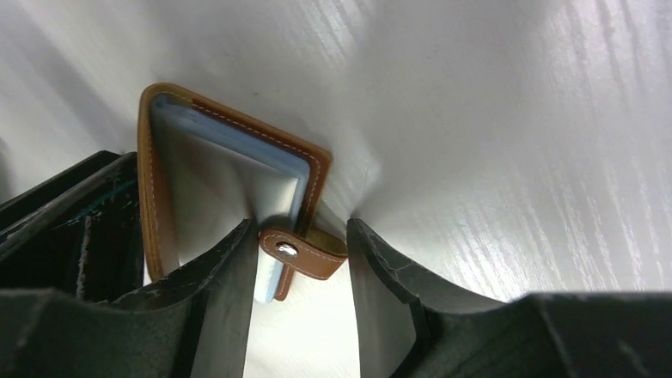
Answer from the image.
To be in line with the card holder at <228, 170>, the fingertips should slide 2.9 cm left.
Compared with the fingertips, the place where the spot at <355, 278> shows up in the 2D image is lower.
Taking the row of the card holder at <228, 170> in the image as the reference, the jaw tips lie below it.
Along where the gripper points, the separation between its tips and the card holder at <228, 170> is 1.4 cm.
